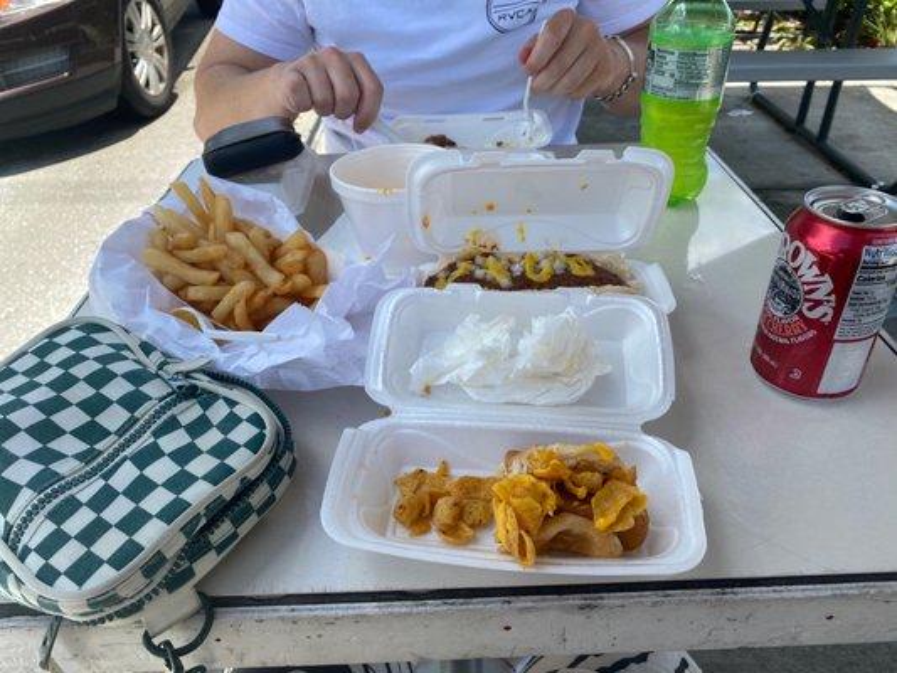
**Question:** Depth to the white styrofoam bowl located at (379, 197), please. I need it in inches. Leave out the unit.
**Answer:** 30.4

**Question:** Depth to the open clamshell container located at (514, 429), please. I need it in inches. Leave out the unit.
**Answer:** 25.2

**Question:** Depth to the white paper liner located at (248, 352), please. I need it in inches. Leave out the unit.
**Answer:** 26.9

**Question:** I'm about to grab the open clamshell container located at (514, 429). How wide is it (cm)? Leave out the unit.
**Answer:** 18.5

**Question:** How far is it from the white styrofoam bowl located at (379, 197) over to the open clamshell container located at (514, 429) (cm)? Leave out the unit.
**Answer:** 21.0

